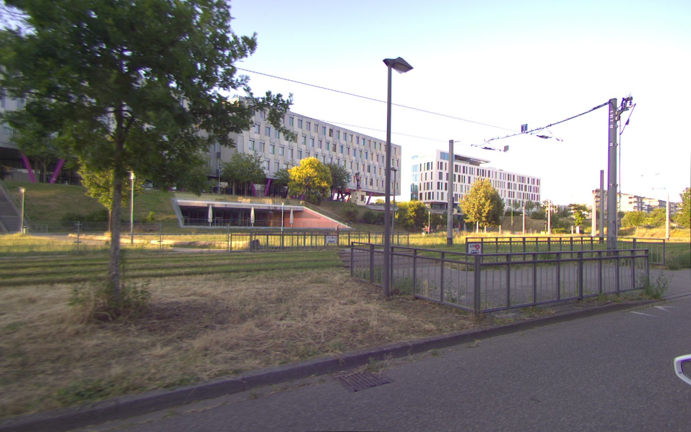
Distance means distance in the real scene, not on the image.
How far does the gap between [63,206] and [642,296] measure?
5575 centimetres

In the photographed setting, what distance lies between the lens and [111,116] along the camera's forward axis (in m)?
5.20

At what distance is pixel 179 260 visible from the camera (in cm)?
1086

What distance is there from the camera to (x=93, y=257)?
36.3ft

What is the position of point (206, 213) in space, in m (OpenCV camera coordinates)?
(-21.81, -0.76, 54.67)

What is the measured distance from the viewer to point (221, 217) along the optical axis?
63008 millimetres

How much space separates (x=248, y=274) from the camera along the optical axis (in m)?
8.30

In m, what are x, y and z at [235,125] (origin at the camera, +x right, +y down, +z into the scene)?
(-1.64, -1.30, 5.17)

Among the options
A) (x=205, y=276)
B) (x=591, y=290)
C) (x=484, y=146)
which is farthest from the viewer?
(x=484, y=146)

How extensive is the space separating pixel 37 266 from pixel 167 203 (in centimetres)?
4801

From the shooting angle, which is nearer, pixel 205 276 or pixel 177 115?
pixel 177 115

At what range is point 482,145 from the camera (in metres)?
19.7

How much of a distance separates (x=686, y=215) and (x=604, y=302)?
67923 millimetres

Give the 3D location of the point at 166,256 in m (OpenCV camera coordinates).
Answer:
(-5.94, 1.21, 11.62)

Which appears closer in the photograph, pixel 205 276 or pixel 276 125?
pixel 276 125

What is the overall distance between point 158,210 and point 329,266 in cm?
4828

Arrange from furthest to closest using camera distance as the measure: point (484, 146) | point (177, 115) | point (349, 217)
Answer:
point (349, 217)
point (484, 146)
point (177, 115)

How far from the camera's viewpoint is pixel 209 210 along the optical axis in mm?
54846

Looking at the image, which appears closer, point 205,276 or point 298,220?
point 205,276

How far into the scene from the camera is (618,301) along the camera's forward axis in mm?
6939

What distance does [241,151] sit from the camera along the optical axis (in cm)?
7040

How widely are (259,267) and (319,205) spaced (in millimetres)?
61821

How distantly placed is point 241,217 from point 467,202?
130 feet
